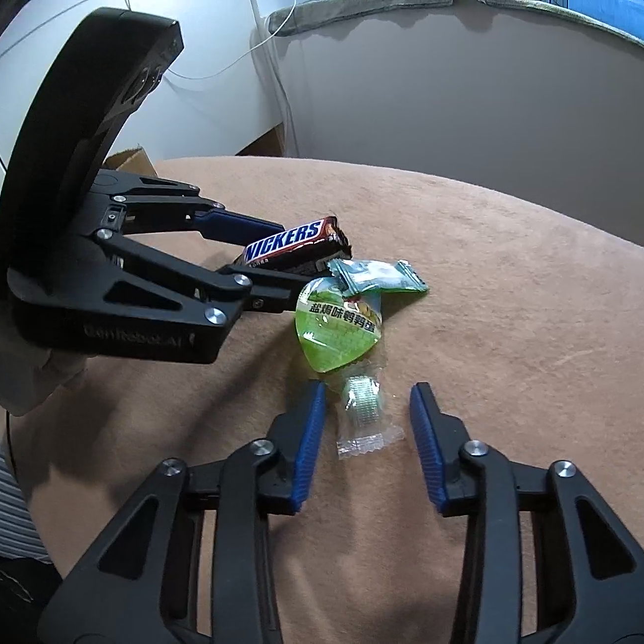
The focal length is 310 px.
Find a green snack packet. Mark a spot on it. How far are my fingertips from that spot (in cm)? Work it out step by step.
Where the fingertips would meet: at (366, 399), depth ≈ 12.9 cm
Green snack packet: at (338, 329), depth ≈ 12.8 cm
Ahead = object depth - fingertip depth = 12.8 - 12.9 = -0.1 cm
Right of the fingertips ≈ -1.2 cm
Down from the fingertips ≈ -3.0 cm
Total distance = √(ahead² + right² + down²) = √((-0.1)² + (-1.2)² + (-3.0)²) = 3.2 cm
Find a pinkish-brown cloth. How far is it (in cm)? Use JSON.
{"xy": [563, 338], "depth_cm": 13.1}
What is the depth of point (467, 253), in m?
0.17
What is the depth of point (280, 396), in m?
0.13
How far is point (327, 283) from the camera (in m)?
0.14
